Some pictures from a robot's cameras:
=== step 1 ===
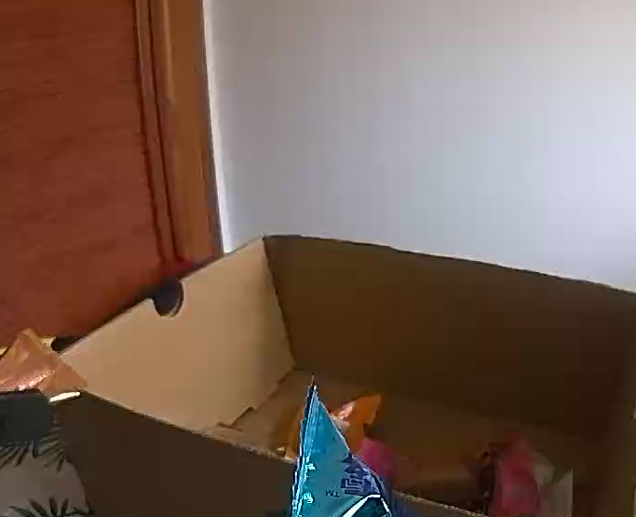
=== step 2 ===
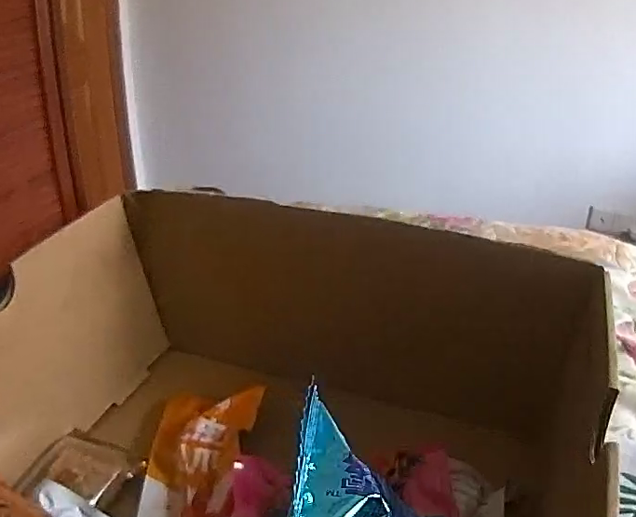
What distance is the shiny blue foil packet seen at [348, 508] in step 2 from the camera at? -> Around 108 mm
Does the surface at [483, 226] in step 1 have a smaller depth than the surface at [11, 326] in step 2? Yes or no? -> No
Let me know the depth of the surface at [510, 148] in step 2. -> Around 1840 mm
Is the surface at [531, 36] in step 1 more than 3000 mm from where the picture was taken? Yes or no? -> No
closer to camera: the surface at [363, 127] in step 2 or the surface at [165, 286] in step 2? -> The surface at [165, 286] in step 2
